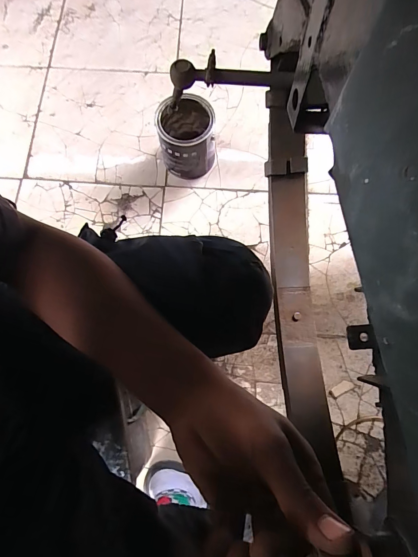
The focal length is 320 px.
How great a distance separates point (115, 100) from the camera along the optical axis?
0.95m

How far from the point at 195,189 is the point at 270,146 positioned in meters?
0.36

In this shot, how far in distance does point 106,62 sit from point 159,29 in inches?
7.95

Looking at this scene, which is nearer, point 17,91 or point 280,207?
point 280,207

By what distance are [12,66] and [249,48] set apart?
0.71 metres

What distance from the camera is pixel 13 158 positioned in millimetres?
888

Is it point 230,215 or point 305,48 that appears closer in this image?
point 305,48

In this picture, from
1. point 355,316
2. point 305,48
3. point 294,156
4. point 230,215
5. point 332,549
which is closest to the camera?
point 332,549

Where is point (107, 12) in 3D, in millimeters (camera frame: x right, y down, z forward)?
(-316, -831, 1016)

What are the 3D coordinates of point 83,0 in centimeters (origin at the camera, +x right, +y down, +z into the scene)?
(-38.3, -85.1, 99.8)

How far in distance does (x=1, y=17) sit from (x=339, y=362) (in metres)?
1.39

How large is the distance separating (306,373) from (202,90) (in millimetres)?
843

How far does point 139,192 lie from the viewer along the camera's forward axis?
0.90 m

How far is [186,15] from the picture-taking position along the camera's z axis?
0.97 meters

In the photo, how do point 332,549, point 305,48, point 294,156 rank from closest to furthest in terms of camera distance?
point 332,549 → point 305,48 → point 294,156

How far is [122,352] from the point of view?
0.926 feet

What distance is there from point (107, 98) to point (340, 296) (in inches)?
34.10

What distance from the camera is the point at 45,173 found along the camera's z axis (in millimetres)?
889

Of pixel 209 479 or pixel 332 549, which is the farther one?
pixel 209 479

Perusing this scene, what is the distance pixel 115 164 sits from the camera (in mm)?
896

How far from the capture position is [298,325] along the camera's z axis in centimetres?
55.9

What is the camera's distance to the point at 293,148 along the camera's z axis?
557 mm

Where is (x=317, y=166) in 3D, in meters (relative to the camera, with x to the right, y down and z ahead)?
(0.351, -0.362, 1.042)
